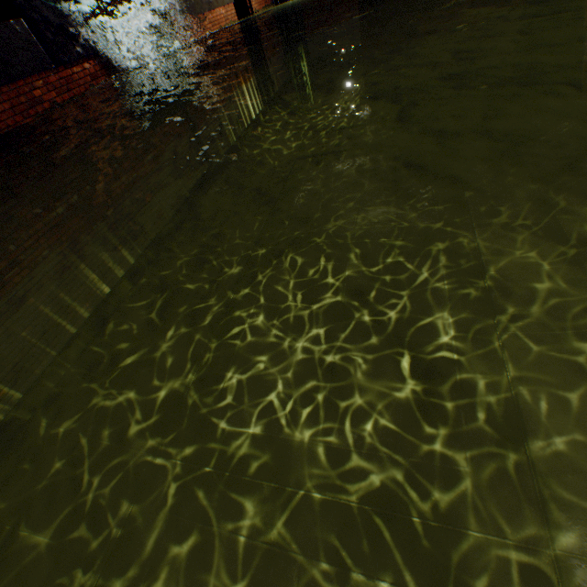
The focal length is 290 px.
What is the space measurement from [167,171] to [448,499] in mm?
9047

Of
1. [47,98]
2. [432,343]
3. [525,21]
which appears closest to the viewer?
[432,343]

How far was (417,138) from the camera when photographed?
9.39 metres

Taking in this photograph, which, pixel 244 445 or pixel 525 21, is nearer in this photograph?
pixel 244 445

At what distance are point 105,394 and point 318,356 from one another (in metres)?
3.84

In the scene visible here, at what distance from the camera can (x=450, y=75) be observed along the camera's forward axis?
32.3 feet

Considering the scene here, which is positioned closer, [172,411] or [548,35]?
[172,411]

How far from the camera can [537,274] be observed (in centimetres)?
478

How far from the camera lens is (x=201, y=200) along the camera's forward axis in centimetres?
900

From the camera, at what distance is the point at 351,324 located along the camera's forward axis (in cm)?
552

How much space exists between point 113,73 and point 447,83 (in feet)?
33.0

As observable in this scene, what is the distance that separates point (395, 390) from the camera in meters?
4.48

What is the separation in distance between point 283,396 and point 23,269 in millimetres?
4911

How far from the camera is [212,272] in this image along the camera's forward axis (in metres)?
7.21

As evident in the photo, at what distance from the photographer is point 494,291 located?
15.9 ft

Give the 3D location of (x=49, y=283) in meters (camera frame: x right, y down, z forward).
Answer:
(-4.44, -0.18, 5.36)

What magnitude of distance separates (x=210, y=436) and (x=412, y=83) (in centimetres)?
1242

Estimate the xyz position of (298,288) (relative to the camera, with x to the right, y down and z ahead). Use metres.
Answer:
(0.11, -0.11, 6.54)

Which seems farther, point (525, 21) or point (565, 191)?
point (525, 21)

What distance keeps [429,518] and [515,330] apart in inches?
111

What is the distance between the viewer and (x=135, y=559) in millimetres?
3754

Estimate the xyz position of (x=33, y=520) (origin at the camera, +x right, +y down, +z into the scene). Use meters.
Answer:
(-3.62, 3.16, 4.09)

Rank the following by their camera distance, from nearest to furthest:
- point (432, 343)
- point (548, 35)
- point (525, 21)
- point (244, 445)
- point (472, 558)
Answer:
point (472, 558) → point (244, 445) → point (432, 343) → point (548, 35) → point (525, 21)
